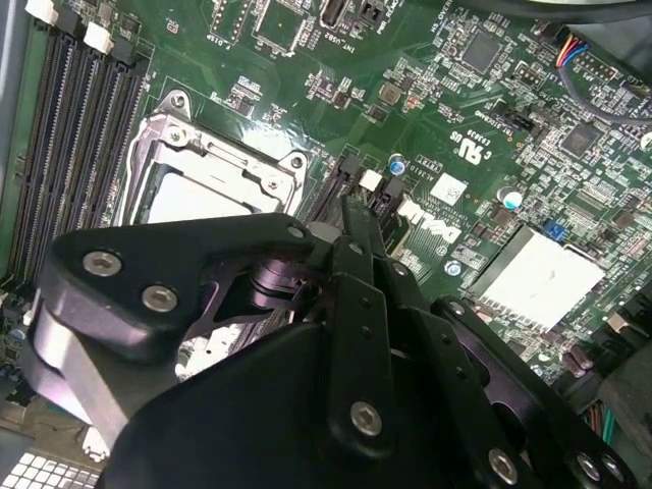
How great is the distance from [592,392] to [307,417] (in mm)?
210

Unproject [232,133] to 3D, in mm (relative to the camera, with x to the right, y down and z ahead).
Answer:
(-40, -47, 175)

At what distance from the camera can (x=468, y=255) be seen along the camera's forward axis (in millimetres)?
199

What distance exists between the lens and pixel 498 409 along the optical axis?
106 millimetres

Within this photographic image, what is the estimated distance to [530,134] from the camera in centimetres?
17.2

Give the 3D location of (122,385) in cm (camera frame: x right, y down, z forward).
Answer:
(-3.3, 2.3, 6.5)

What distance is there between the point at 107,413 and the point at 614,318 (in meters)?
0.239

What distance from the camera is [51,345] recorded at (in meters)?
0.072

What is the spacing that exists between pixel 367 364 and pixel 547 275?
0.493 ft

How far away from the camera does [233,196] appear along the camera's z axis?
18.2 cm

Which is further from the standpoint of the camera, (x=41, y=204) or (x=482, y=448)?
(x=41, y=204)

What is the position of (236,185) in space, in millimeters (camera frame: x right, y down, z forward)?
(-39, -25, 180)

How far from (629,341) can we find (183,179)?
0.761ft

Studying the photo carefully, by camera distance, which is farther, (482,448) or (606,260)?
(606,260)

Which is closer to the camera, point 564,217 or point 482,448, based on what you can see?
point 482,448

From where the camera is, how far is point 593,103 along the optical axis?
0.541 ft

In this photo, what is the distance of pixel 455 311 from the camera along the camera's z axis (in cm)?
12.1

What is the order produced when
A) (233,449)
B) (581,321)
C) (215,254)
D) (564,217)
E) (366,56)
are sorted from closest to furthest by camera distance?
(233,449) < (215,254) < (366,56) < (564,217) < (581,321)

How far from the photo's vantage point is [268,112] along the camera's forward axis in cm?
17.1

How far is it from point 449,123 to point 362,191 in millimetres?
47

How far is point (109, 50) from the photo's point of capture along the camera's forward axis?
0.489 feet

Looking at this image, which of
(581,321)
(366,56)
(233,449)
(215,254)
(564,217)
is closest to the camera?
(233,449)

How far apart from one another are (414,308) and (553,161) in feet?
0.379
